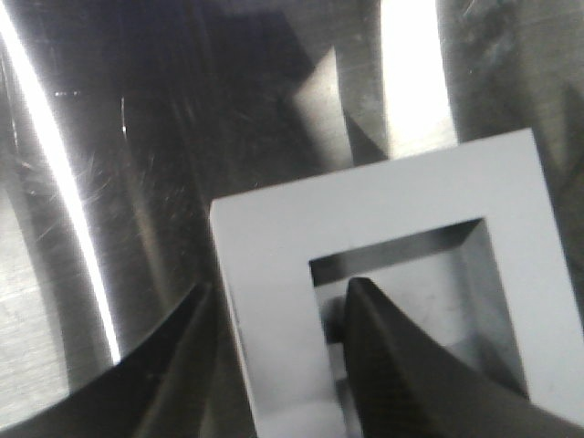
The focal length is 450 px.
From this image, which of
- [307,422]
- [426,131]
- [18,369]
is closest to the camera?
[307,422]

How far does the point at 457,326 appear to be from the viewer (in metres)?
0.131

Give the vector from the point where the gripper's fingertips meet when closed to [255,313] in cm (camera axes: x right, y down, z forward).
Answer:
(-0.7, -0.3, -1.3)

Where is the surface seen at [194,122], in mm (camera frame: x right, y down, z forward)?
(-36, -32, 185)

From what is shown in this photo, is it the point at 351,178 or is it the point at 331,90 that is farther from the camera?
the point at 331,90

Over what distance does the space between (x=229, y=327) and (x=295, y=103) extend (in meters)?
0.096

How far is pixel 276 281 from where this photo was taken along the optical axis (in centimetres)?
10.9

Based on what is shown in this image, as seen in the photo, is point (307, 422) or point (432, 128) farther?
point (432, 128)

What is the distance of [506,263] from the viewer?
118 millimetres

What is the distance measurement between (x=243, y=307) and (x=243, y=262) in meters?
0.011

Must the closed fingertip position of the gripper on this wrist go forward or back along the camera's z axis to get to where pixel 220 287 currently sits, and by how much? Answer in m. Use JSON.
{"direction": "forward", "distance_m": 0.058}

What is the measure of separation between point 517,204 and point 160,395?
99 mm

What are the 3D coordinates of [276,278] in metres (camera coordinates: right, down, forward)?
(-0.001, 0.019, 0.109)

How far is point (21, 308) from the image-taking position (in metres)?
0.168

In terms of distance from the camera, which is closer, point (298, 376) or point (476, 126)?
point (298, 376)

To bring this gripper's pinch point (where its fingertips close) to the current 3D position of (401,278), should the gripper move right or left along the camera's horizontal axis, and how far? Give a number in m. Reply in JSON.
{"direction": "right", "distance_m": 0.034}

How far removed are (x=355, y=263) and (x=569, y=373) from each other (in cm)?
6.1

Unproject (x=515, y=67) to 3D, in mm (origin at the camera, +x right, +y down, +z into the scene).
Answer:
(105, -60, 205)

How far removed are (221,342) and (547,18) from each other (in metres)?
0.204

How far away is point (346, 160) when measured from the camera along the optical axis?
7.58 inches

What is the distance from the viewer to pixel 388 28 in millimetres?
200

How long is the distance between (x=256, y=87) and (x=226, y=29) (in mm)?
27

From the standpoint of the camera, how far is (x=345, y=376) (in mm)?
124

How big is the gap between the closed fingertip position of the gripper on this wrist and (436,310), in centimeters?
4.5

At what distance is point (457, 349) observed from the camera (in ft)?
0.425

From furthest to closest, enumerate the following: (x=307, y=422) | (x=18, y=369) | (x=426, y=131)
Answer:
(x=426, y=131)
(x=18, y=369)
(x=307, y=422)

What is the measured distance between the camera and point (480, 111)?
0.666 ft
